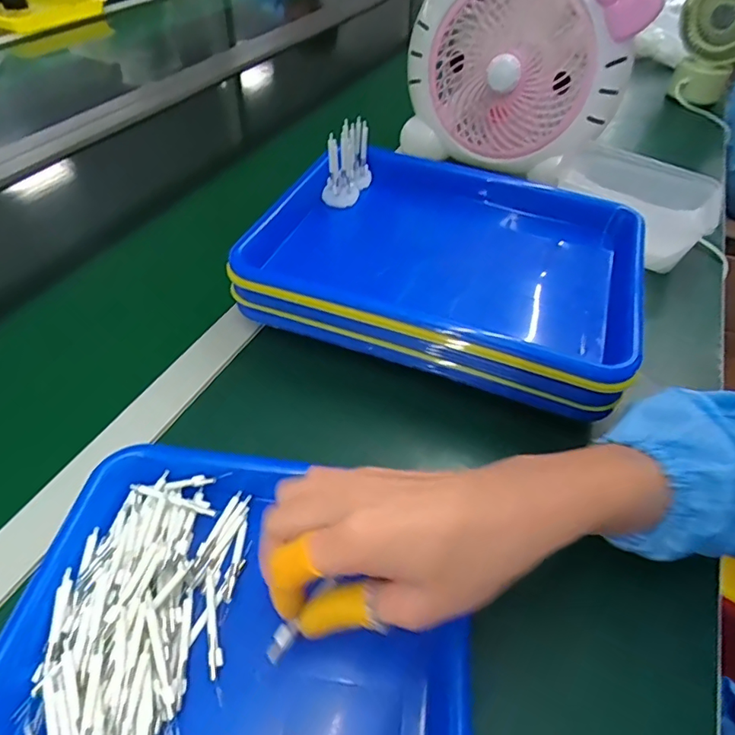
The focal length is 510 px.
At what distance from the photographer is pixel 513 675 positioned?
0.298m

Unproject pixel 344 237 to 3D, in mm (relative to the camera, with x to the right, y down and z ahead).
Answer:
(-24, -133, 522)

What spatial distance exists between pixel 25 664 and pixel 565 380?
371 millimetres

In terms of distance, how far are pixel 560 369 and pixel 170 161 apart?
142.5 centimetres

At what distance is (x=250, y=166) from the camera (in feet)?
4.976

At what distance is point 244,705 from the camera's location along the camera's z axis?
277 millimetres

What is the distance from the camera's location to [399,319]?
388 millimetres

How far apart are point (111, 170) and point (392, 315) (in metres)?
1.369

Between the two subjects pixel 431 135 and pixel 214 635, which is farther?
pixel 431 135

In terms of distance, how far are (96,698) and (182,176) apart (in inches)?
59.57

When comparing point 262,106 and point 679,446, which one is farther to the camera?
point 262,106

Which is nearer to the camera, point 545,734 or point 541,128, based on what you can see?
point 545,734

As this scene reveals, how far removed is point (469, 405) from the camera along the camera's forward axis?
415mm

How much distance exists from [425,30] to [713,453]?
52.0 centimetres

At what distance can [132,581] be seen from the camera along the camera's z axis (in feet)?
0.960

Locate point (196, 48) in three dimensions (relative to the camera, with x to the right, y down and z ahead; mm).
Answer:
(-419, -784, 1261)

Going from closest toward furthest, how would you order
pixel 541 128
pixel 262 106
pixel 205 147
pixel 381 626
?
pixel 381 626, pixel 541 128, pixel 205 147, pixel 262 106

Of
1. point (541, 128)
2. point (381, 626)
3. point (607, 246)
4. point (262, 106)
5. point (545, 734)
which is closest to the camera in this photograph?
point (381, 626)

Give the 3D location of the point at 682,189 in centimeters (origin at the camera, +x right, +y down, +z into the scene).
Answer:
(33.4, -18.8, 54.4)

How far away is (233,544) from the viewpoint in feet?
1.076

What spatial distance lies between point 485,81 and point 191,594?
546 mm

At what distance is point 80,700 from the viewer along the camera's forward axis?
25.6 cm

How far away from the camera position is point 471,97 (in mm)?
568
